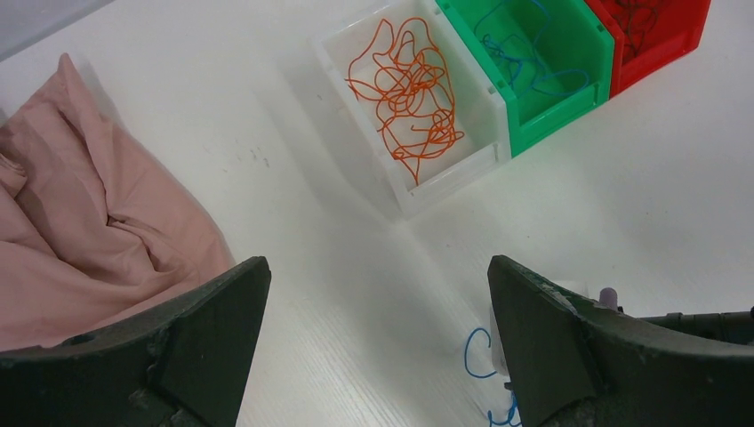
The off-center distance of the green box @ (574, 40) from the gripper centerline is 7.5 inches right.
For the fingers to line up with the pink cloth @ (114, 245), the hand should shift 9.5 inches left.
The axial distance from the jaws to the green box is 11.2 inches.
